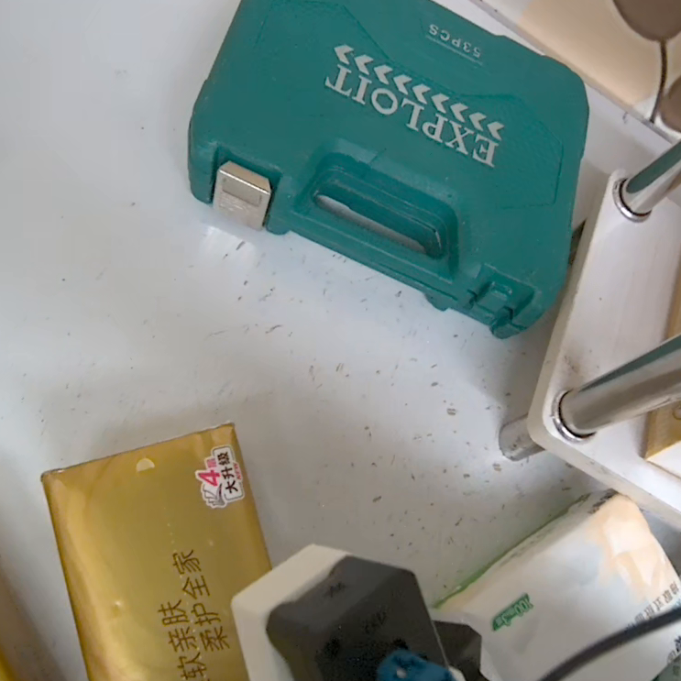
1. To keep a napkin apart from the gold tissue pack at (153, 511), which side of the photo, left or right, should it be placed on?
right
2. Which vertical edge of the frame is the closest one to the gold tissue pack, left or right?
left
